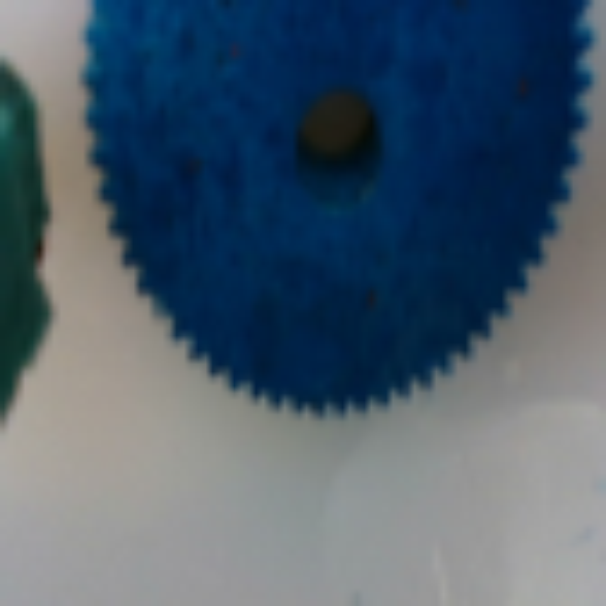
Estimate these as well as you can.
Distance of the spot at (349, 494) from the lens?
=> Depth: 268 millimeters.
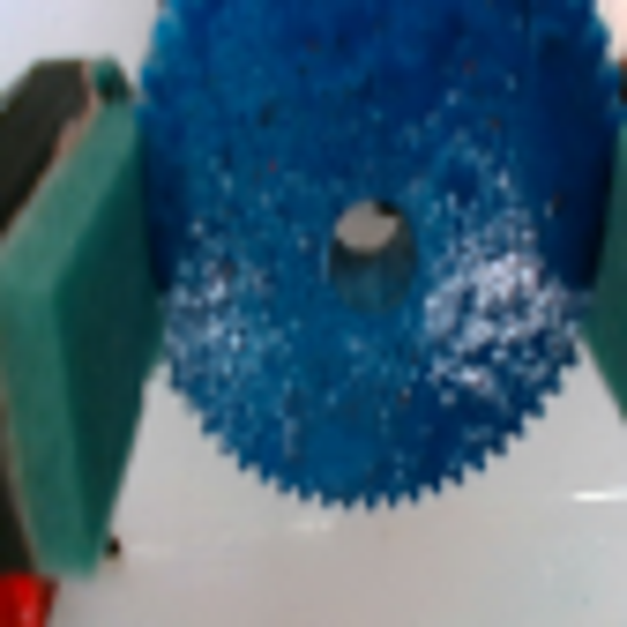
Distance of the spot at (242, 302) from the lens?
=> Depth: 103 millimeters.
